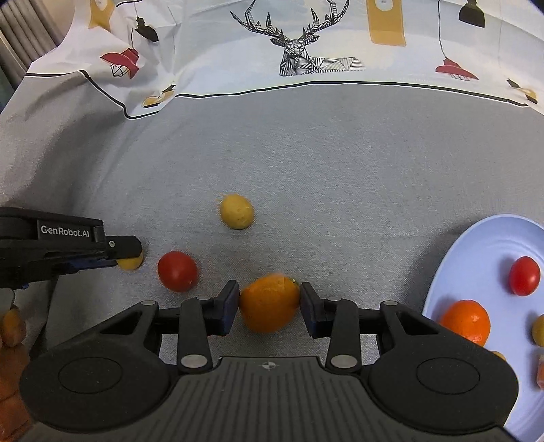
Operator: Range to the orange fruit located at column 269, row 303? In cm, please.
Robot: It's 12.8cm away.
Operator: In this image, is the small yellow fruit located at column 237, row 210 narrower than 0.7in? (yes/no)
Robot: no
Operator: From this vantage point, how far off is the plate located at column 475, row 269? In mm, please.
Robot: About 148mm.
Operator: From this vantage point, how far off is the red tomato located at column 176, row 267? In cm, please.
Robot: It's roughly 18.3cm from the lens.
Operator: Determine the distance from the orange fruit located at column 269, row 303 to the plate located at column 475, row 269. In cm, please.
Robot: I get 16.1cm.
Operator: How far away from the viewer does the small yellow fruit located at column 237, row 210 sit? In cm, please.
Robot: The small yellow fruit located at column 237, row 210 sits about 20.1cm away.
